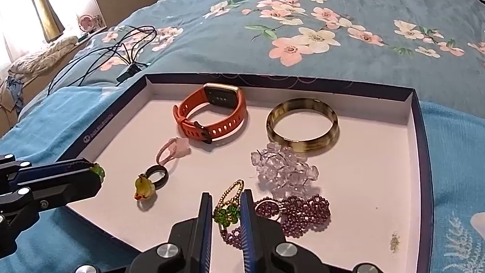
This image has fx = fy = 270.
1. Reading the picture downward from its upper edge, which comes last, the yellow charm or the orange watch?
the yellow charm
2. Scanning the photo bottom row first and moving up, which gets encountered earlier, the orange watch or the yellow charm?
the yellow charm
